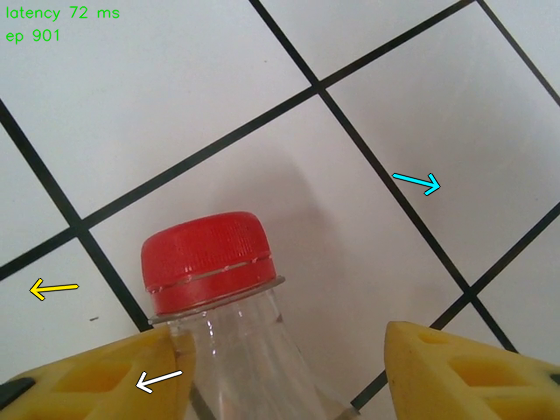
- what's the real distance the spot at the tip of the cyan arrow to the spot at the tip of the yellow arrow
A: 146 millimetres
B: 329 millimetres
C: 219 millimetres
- A
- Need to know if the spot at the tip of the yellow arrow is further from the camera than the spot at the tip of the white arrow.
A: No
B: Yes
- B
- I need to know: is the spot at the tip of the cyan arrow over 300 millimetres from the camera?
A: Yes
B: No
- B
